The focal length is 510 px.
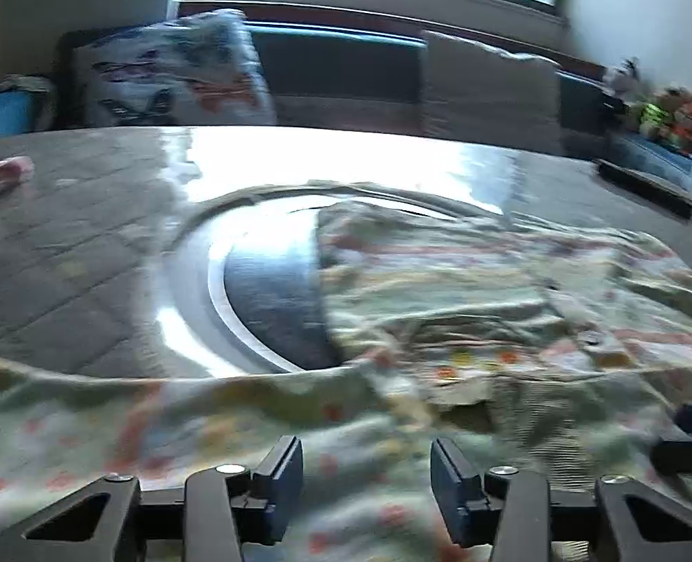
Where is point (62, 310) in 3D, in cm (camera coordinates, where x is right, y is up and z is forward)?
(-16.3, -1.4, 26.1)

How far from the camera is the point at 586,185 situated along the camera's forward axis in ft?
1.99

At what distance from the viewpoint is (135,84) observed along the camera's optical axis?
1.45 meters

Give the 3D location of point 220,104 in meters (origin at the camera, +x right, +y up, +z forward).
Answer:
(-0.407, 0.576, 1.554)

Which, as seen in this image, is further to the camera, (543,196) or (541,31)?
(541,31)

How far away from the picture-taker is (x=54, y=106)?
4.749ft

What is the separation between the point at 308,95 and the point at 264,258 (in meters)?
1.65

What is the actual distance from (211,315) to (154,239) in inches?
3.80

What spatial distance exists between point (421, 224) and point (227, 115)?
132.4 centimetres

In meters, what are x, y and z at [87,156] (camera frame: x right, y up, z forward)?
(-0.273, 0.135, 0.481)

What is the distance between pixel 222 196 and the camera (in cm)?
41.9

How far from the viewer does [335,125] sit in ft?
6.14

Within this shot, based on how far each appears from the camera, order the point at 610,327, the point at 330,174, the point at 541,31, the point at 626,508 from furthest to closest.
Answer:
the point at 541,31 → the point at 330,174 → the point at 610,327 → the point at 626,508

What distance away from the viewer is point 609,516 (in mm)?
72

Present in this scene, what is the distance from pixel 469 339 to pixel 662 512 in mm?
212

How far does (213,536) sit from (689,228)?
686mm

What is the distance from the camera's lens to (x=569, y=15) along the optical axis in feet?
8.36

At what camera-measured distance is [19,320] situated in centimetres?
24.9

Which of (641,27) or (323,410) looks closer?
(323,410)

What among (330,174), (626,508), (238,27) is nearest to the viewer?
(626,508)

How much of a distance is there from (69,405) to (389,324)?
0.17 meters

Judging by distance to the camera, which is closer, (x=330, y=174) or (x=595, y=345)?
(x=595, y=345)

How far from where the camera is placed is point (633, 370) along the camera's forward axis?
0.811ft
